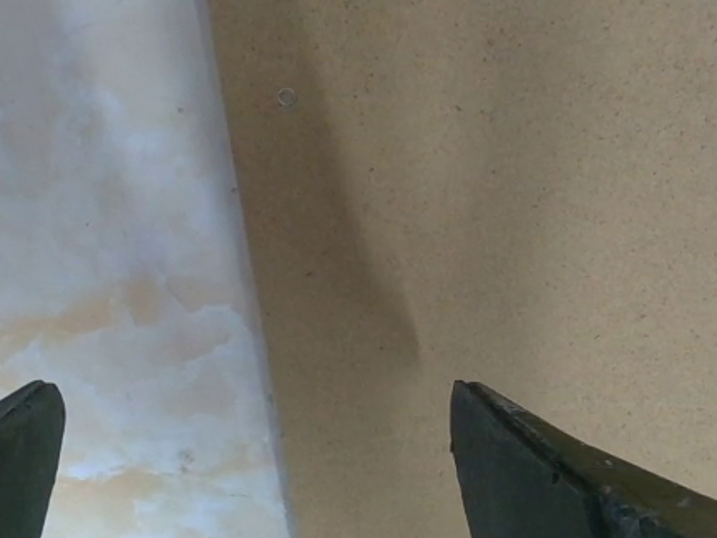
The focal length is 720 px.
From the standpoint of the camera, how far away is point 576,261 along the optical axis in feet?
0.528

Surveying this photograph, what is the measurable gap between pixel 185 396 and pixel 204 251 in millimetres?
40

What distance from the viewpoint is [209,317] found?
0.168 metres

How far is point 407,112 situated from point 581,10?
36 mm

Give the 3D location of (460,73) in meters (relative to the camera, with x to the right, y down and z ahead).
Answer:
(0.019, -0.038, 0.146)

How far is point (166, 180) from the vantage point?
0.155 metres

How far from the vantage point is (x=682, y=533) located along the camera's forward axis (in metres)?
0.075

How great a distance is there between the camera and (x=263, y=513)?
190 millimetres

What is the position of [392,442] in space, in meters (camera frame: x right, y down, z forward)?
(0.008, 0.043, 0.179)

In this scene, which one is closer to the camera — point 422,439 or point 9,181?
point 9,181

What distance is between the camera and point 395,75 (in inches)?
5.77

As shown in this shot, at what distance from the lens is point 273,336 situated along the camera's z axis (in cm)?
16.9

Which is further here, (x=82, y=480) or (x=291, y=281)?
(x=82, y=480)

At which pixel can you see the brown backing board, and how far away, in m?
(619, 151), 0.152 m

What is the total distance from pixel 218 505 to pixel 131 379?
4.4 centimetres

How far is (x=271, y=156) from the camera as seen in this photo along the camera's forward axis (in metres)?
0.153

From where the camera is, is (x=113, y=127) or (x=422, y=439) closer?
(x=113, y=127)

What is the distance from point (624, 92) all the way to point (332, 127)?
56 millimetres
